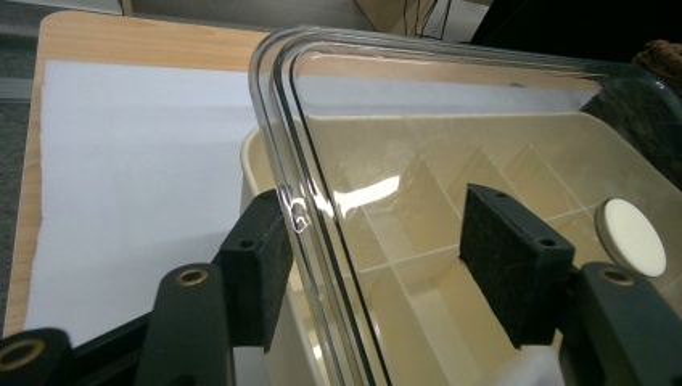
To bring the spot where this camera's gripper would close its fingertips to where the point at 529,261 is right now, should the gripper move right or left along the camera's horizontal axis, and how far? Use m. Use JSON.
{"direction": "right", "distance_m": 0.029}

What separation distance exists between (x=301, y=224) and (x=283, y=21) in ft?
5.447

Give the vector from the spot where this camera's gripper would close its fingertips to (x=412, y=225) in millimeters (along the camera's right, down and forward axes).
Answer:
(35, 13, 105)

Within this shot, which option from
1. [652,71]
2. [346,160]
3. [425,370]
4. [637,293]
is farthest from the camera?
[652,71]

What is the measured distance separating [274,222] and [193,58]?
0.914ft

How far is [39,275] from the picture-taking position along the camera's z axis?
153mm

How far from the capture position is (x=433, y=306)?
0.675 feet

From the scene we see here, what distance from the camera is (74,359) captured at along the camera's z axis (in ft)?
0.181

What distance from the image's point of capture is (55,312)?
0.147 meters

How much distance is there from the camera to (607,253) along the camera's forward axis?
211 mm

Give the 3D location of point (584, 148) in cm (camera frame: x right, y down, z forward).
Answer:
(18.6, -3.4, 26.5)

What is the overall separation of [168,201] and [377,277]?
124 millimetres

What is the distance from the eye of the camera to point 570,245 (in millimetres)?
71

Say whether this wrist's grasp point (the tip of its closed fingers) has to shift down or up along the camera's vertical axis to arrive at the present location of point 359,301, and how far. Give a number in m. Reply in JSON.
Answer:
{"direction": "down", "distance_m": 0.017}

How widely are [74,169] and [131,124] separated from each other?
45 millimetres

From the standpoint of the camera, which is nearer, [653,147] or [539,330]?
[539,330]

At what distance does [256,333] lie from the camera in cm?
7.3

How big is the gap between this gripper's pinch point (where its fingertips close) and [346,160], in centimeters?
7.3

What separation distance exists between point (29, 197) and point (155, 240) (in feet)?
0.243

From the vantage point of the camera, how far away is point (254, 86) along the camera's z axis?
96 millimetres

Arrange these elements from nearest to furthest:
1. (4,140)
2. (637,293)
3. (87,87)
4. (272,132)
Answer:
(637,293) < (272,132) < (87,87) < (4,140)

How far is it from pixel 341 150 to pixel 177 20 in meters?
1.415

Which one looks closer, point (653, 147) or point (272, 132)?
point (272, 132)

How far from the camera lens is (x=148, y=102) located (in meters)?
0.234

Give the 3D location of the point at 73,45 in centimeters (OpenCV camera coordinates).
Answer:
(-20.7, -11.4, 26.7)

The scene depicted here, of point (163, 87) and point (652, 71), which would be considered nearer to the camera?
point (163, 87)

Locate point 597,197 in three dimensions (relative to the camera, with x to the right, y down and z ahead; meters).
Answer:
(0.184, 0.003, 0.250)
